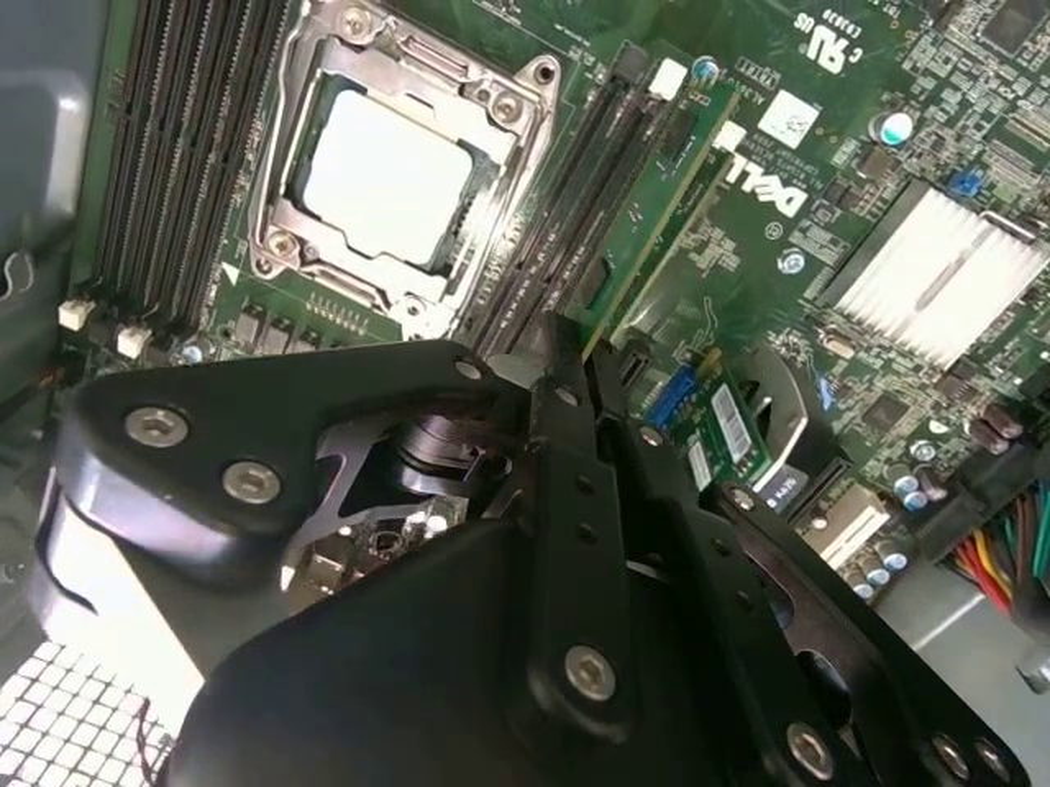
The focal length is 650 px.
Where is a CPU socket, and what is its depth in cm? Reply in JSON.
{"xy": [406, 148], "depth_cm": 18.8}
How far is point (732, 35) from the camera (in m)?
0.173
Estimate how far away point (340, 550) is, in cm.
26.4
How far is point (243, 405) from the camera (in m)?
0.084
